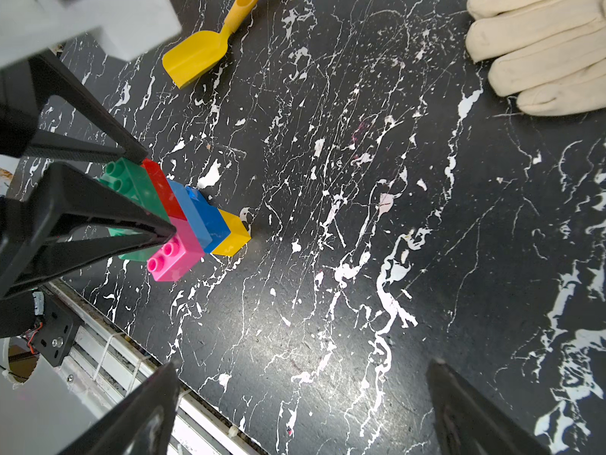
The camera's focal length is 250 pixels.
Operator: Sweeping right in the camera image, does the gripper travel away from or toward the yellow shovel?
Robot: away from
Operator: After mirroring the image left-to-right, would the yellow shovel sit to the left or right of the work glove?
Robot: right
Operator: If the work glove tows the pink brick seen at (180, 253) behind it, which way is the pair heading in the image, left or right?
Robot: right
